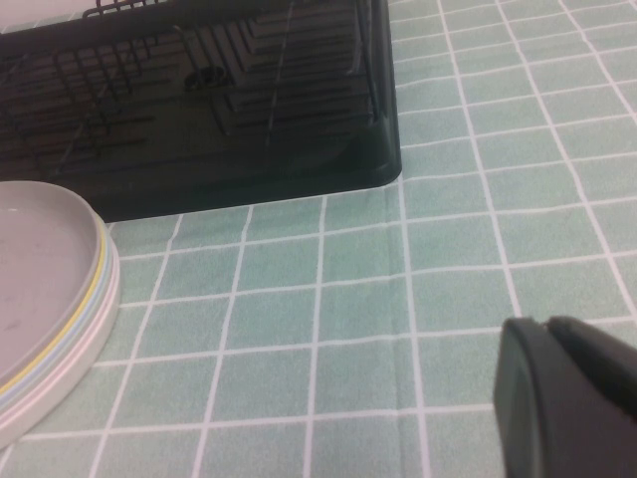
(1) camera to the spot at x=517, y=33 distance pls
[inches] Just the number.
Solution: 18.1
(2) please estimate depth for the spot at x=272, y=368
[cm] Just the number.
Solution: 27.5
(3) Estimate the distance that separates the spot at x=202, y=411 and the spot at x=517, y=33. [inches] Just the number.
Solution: 14.4
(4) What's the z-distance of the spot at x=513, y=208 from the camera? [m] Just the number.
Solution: 0.320
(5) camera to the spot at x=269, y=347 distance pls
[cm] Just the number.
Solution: 28.5
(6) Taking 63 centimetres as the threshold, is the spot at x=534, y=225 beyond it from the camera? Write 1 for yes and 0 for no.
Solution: 0
